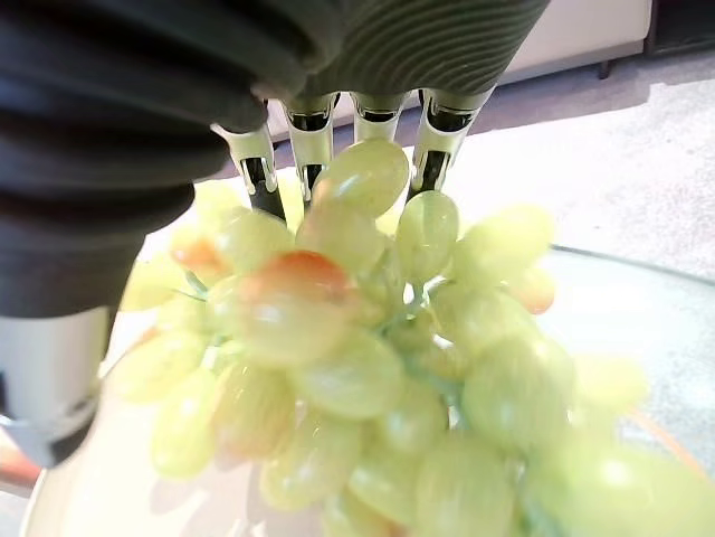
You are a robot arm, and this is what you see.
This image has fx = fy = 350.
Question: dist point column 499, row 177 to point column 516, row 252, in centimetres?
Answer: 92.0 cm.

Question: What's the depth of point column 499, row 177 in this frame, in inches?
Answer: 34.9 in.

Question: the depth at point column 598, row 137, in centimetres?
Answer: 85.1 cm.

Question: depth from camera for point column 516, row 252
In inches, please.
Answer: 3.1 in.

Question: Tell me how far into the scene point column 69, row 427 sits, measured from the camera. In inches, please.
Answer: 3.5 in.

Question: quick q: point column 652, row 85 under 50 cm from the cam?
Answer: Nope.

